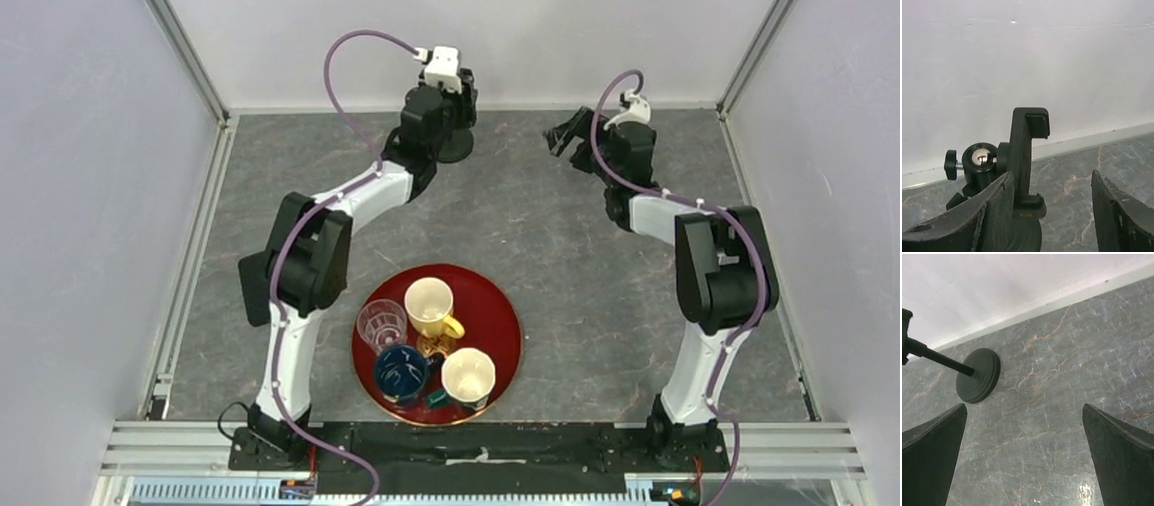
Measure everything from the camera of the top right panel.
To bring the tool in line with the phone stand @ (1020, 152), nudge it left.
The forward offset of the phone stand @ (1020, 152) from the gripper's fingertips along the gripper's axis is 2.4 cm.
